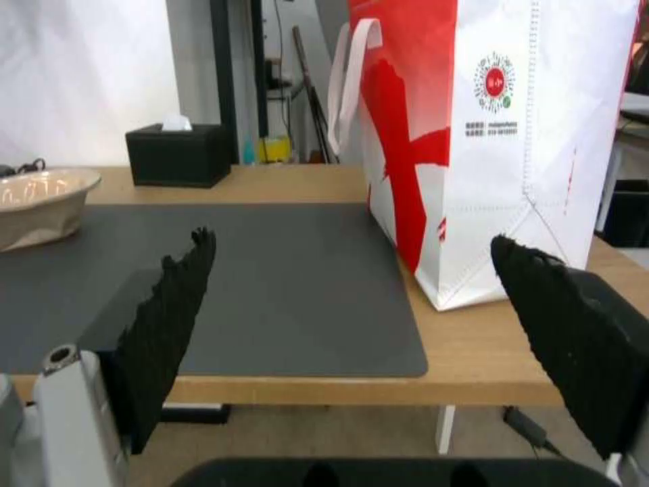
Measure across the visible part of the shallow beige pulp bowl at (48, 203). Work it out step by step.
Real size ≈ 12.2 cm
Edges: (42, 171), (55, 239)
Size in the image = √((55 − 42)² + (239 − 171)²) = 69 px
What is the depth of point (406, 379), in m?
0.337
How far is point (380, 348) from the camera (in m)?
0.367
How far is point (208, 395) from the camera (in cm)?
34.2
